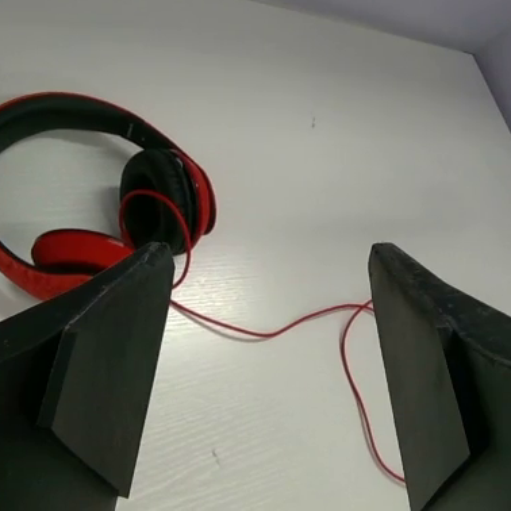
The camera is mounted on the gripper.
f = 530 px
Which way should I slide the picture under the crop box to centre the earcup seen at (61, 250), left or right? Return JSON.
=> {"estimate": "right"}
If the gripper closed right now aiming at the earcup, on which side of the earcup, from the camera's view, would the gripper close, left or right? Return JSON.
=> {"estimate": "right"}
